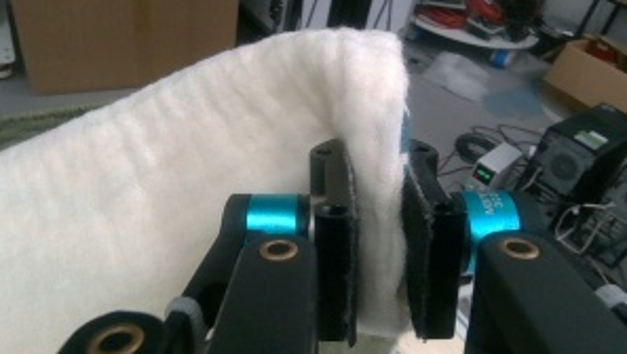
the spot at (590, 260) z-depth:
142.6 cm
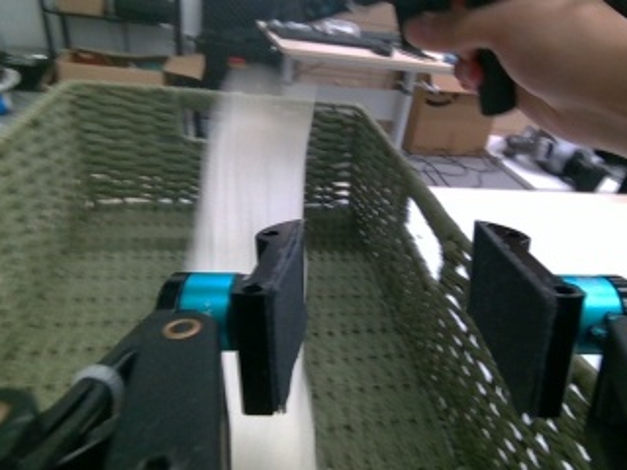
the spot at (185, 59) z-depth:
258.9 cm
